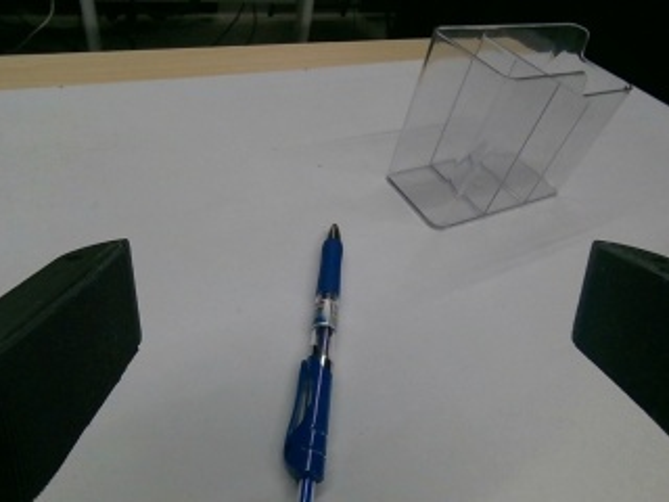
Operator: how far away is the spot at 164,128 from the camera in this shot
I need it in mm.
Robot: 308 mm
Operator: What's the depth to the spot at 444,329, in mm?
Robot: 232 mm
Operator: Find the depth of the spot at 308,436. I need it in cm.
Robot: 17.1 cm
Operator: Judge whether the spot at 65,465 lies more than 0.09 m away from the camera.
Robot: yes
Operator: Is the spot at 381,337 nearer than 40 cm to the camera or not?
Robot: yes
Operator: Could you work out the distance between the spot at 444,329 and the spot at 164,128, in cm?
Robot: 22.5 cm
